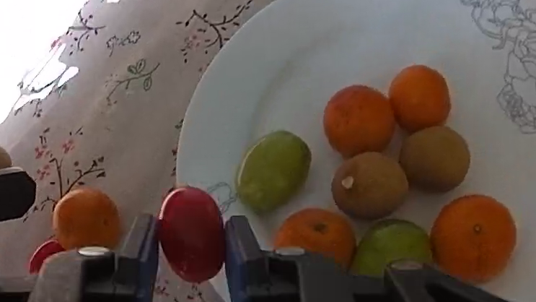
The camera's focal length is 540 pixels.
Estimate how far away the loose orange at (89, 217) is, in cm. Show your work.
True size: about 3.3 cm
Opposite edges: (51, 218), (120, 217)
Size in the image = sqrt((120 - 51)^2 + (218 - 217)^2) = 69 px
Depth = focal length * true size / size in the image = 540 * 3.3 / 69 = 25.8 cm
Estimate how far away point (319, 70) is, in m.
0.261
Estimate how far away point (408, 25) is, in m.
0.256
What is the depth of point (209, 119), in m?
0.258
